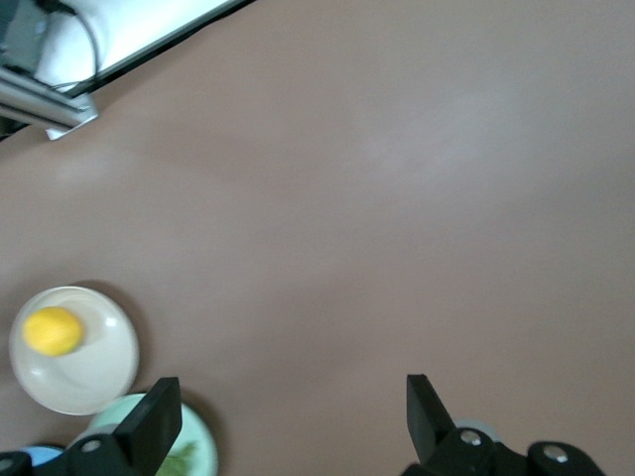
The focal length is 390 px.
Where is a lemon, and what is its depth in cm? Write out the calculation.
Position in the image: (53, 330)
Opposite edges: (34, 312), (72, 350)
Apparent span = √((72 - 34)² + (350 - 312)²) = 54 px
True span ≈ 7.8 cm
Depth = focal length × true span / apparent span = 390 × 7.8 / 54 = 56.3 cm
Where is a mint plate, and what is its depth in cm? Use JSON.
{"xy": [198, 436], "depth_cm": 58.3}
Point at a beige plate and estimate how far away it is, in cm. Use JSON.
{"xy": [94, 377], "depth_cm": 59.5}
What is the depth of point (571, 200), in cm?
52.4
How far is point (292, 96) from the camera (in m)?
0.552
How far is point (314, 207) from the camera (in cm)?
55.9
